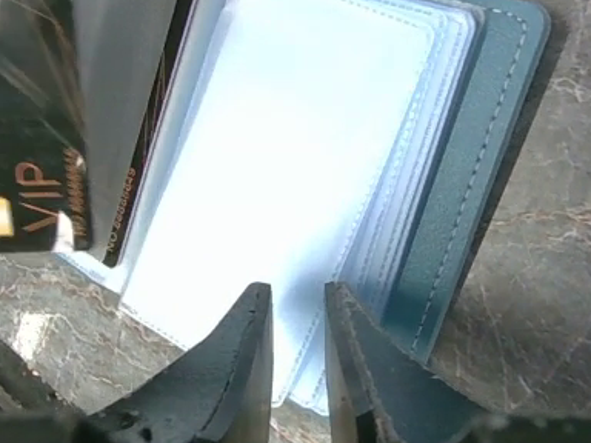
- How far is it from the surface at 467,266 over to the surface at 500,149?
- 2.6 cm
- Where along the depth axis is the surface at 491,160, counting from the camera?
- 13.8 cm
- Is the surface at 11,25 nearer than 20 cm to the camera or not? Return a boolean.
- true
